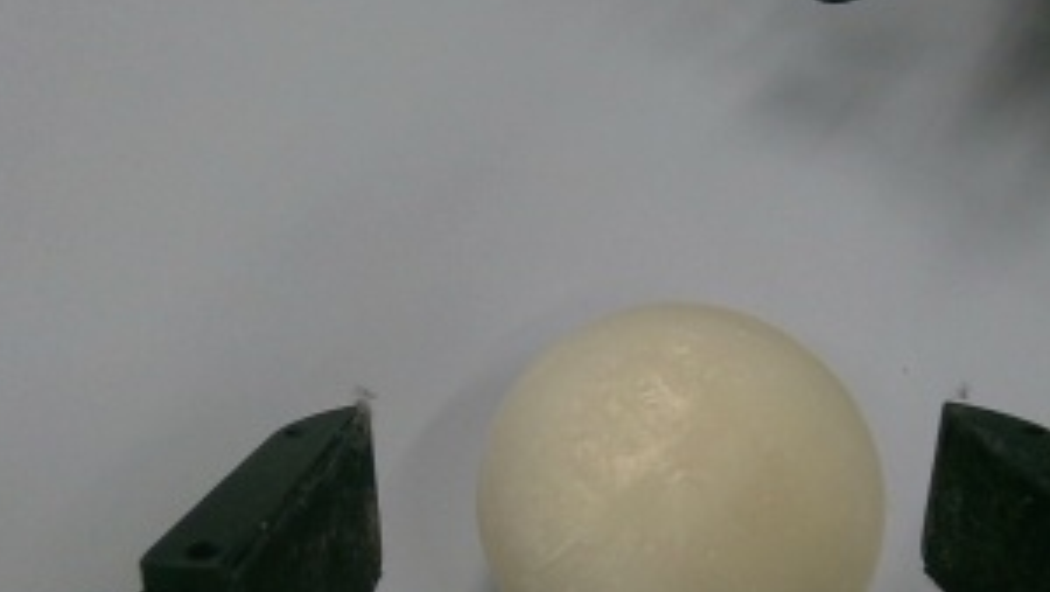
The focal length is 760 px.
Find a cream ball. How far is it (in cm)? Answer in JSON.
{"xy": [684, 502], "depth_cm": 11.2}
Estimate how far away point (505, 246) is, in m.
0.178
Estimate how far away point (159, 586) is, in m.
0.065
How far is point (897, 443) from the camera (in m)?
0.155
